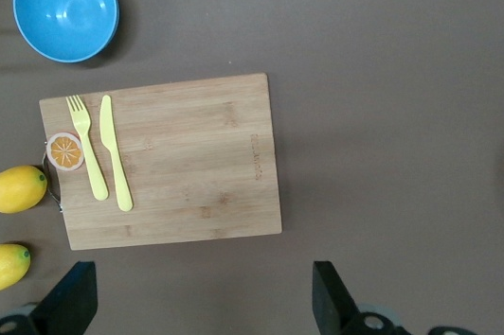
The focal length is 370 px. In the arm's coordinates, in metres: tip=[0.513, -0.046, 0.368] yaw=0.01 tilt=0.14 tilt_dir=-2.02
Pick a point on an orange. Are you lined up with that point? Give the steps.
Orange: at (64, 148)
Spot straight below the gripper: (237, 119)
Gap right in the image ~ -0.253 m
Gap up in the image ~ -0.040 m
Image right, in the arm's axes = (cos(yaw), sin(yaw)) = (cos(0.01), sin(0.01)) = (1.000, 0.010)
Image up, in the arm's axes = (-sin(yaw), cos(yaw)) = (-0.010, 1.000)
Move = gap right * image right + gap up * image up = -0.253 * (1.000, 0.010) + (-0.040) * (-0.010, 1.000) = (-0.253, -0.043) m
New position = tip + move = (0.513, -0.046) + (-0.253, -0.043) = (0.260, -0.089) m
Length of the move = sqrt((-0.253)**2 + (-0.043)**2) = 0.257 m
Lined up (within 0.02 m)? 0.257 >= 0.02, so no
